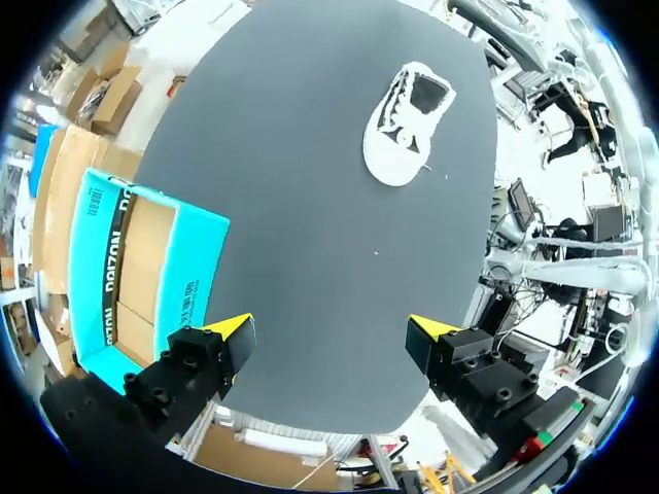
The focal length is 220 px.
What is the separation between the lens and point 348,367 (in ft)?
1.083

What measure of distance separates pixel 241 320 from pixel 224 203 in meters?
0.263

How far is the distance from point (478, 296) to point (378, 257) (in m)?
0.911

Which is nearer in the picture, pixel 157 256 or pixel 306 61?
pixel 157 256

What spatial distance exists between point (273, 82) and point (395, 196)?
0.304 meters

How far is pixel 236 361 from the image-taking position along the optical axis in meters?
0.084

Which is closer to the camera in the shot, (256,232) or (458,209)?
(256,232)

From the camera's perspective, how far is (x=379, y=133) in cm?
28.4

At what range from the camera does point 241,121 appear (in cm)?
30.8

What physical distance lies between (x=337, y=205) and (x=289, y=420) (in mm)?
420

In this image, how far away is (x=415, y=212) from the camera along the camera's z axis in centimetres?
33.9

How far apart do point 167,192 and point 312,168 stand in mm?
262

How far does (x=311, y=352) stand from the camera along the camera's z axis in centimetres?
32.3

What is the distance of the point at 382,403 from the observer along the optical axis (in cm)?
33.9

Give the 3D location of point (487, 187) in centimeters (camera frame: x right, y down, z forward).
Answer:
(32.5, -11.3, 35.9)

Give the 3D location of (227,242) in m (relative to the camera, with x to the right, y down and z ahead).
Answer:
(-0.162, 0.000, 0.311)

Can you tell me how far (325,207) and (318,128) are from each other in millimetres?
135

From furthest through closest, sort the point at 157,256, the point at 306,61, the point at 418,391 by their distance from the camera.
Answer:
the point at 418,391, the point at 306,61, the point at 157,256

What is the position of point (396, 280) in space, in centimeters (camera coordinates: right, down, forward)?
(10.5, 6.2, 33.6)

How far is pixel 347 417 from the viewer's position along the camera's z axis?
13.05 inches

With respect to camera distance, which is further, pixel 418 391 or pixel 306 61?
pixel 418 391

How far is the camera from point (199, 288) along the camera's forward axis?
9.92 inches

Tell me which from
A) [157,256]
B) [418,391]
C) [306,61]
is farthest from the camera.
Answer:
[418,391]
